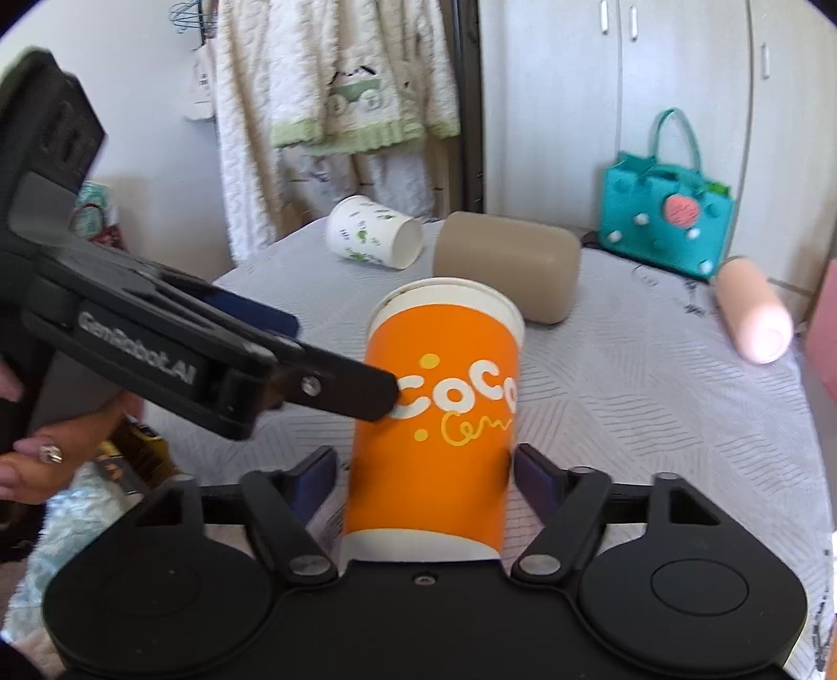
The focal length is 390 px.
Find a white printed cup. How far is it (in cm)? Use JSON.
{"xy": [374, 232], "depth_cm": 35.4}
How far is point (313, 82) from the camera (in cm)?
56.8
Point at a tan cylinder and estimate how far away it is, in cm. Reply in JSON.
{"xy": [505, 267], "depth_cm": 27.3}
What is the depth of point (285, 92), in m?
0.583
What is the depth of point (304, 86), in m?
0.566
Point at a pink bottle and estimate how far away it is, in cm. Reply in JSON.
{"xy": [753, 313], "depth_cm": 23.4}
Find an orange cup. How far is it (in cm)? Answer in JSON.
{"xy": [437, 419], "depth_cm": 12.9}
